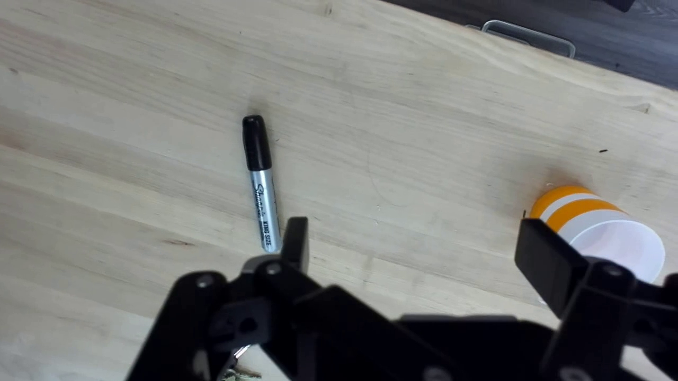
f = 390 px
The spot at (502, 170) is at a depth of 36.4 centimetres.
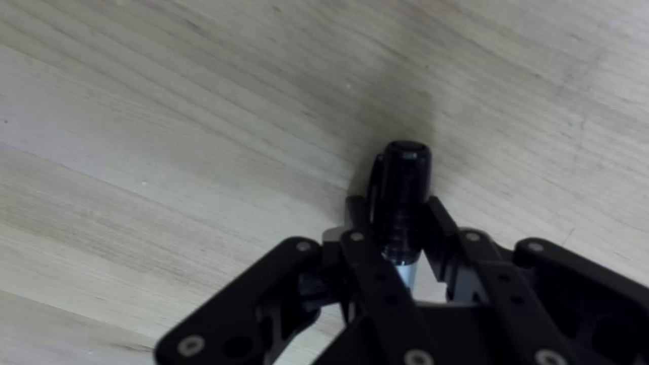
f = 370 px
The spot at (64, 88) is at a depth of 15.2 centimetres.
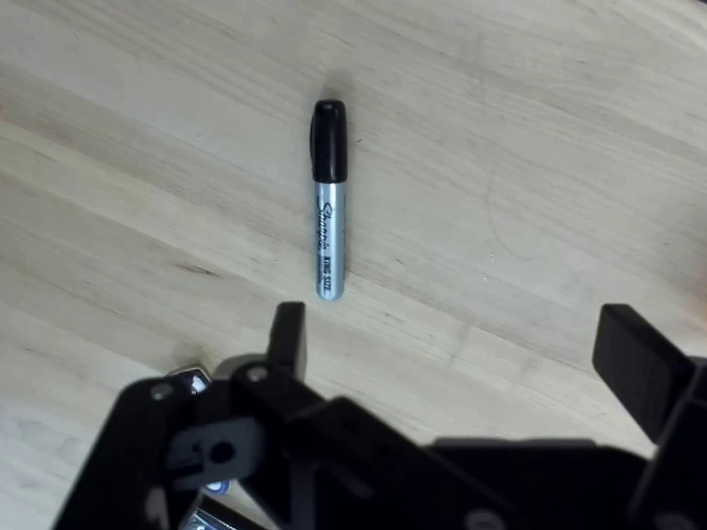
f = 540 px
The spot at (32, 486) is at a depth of 59.1 centimetres.
